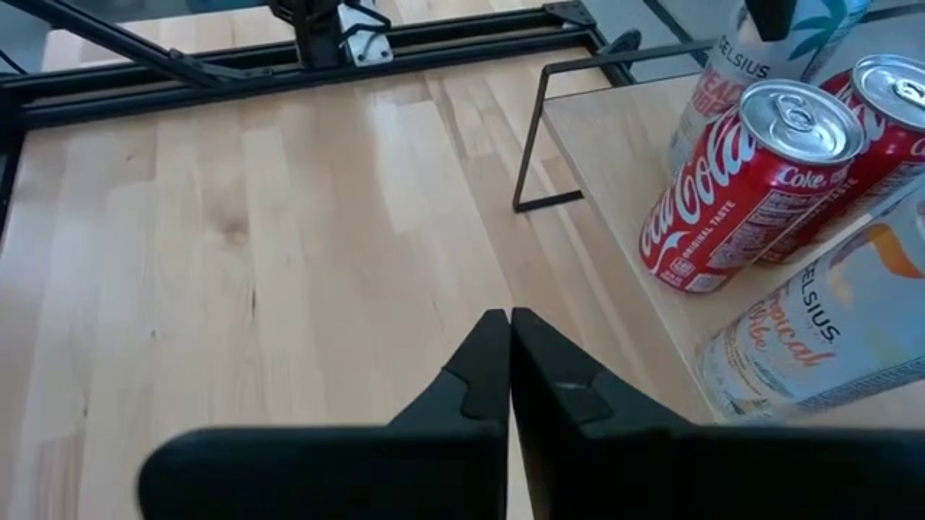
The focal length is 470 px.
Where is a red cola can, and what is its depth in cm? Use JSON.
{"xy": [778, 146], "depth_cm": 20.4}
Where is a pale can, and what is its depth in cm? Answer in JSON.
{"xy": [749, 59], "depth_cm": 25.2}
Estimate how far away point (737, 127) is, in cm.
21.6
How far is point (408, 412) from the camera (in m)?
0.062
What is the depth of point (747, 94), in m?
0.221
